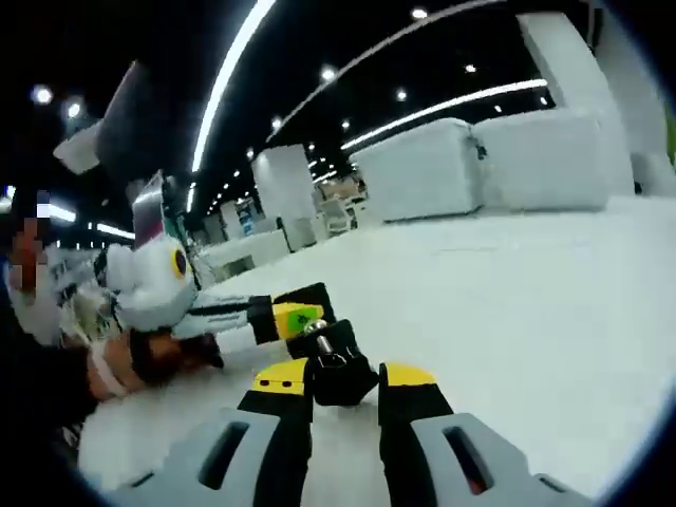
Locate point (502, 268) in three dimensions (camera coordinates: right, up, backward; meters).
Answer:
(0.192, -0.017, -0.231)

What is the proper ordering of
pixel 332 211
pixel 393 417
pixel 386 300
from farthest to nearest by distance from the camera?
pixel 332 211 > pixel 386 300 > pixel 393 417

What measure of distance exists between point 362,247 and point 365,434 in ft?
1.476

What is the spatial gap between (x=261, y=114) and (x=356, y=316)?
13.199 feet

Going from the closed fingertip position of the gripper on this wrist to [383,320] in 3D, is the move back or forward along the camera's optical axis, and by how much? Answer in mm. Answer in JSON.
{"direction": "forward", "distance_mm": 80}

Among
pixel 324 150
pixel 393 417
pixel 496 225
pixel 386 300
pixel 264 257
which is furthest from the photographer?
pixel 324 150

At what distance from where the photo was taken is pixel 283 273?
1.580ft

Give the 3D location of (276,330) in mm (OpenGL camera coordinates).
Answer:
(-58, -60, -164)

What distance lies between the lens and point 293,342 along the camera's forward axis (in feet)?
0.482

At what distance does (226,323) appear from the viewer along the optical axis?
14.3cm

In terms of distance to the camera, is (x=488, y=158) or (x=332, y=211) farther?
(x=332, y=211)

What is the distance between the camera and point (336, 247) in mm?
603

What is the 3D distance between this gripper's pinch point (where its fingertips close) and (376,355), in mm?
41

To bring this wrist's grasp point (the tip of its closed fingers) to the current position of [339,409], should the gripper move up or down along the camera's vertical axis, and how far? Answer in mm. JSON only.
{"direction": "down", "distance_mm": 41}

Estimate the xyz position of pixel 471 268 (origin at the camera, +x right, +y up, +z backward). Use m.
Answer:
(0.160, -0.018, -0.259)

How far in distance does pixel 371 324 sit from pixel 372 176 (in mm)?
650

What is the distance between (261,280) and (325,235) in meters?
3.137

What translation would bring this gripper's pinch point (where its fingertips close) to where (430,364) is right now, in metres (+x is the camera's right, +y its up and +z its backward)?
(0.046, -0.021, -0.007)

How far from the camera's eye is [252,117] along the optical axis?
3.029 metres

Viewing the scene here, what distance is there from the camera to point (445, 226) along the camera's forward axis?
524mm

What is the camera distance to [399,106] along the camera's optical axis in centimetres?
385.5

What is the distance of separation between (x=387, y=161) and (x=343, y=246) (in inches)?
12.97

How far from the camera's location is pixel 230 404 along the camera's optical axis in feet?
0.403

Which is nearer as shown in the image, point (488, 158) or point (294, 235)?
point (488, 158)

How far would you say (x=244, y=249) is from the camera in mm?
1859

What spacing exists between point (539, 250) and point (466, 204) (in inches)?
14.91

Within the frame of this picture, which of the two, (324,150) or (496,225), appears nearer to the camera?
(496,225)
